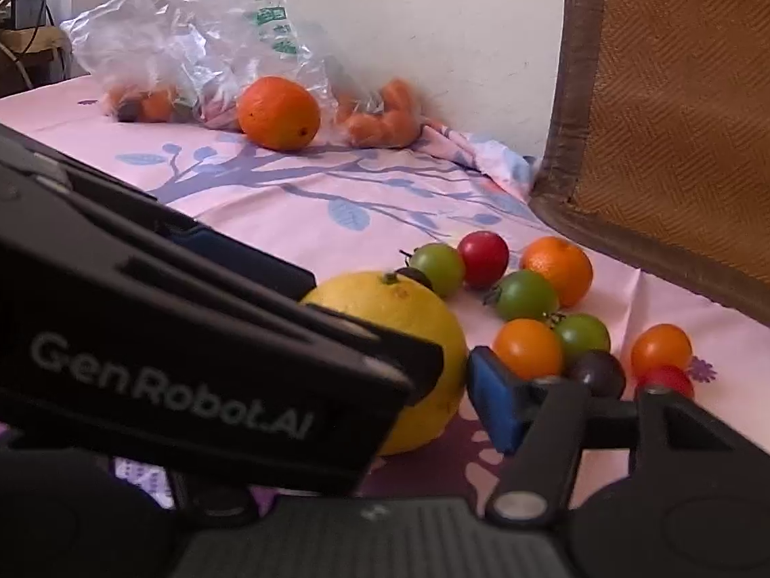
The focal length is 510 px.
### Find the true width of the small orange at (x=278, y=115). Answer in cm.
I'd say 7.5 cm.

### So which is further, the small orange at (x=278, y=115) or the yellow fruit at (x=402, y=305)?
Looks like the small orange.

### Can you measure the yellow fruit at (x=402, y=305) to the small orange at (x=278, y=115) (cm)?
That's roughly 29.3 cm.

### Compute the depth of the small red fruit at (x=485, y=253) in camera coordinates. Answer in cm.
Depth: 26.1 cm.

